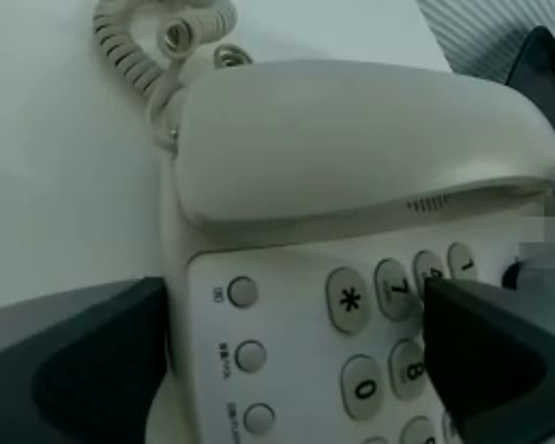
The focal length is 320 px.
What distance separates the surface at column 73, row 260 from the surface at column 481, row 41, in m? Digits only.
0.880

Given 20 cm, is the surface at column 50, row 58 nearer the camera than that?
Yes.

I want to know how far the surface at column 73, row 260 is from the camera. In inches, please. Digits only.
4.3

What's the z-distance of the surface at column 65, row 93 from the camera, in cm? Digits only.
11.5

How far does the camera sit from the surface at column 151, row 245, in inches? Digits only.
4.9

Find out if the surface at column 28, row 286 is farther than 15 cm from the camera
No.

